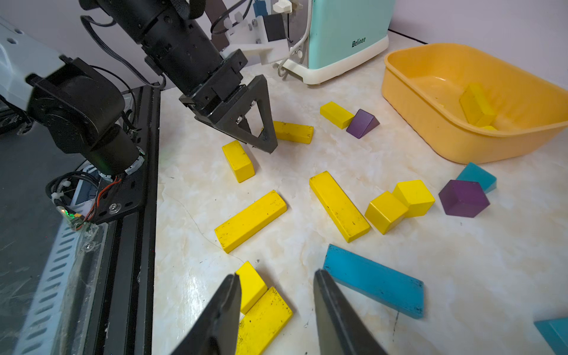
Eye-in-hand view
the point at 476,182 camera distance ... 9.1 inches.
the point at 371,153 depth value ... 12.4 inches.
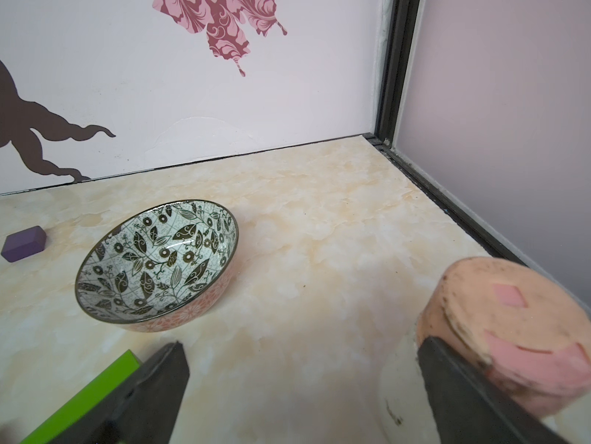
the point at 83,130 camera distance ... 16.2 inches.
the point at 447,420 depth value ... 3.2 inches.
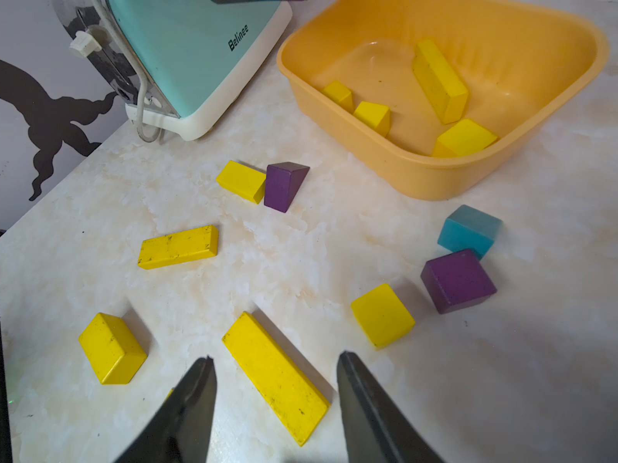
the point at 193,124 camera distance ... 12.6 inches.
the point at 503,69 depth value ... 10.3 inches.
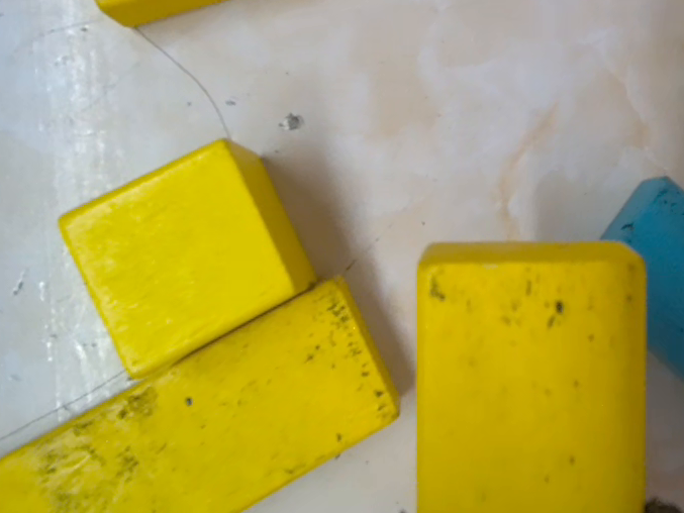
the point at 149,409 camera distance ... 5.8 inches.
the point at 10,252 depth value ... 6.5 inches.
